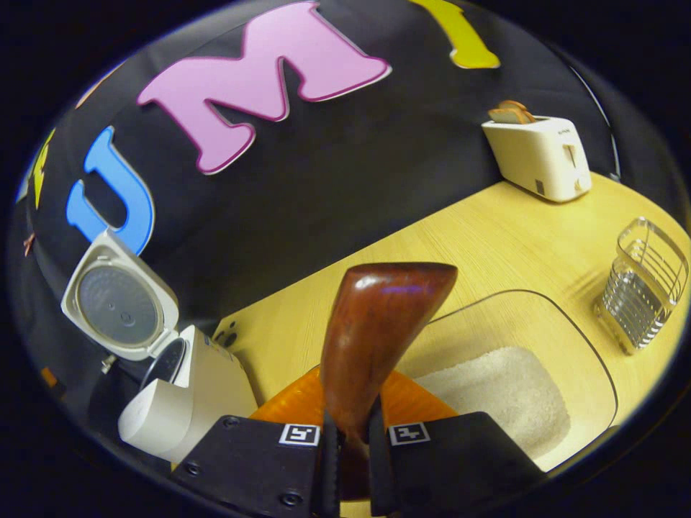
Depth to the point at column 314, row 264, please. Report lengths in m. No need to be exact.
That's 0.53 m.
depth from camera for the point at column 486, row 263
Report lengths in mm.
300 mm.
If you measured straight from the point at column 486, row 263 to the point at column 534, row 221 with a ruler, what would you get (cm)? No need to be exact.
The distance is about 14 cm.
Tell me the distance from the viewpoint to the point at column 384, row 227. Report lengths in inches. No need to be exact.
I'd estimate 19 in.
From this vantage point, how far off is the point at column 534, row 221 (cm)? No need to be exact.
Maybe 29 cm.
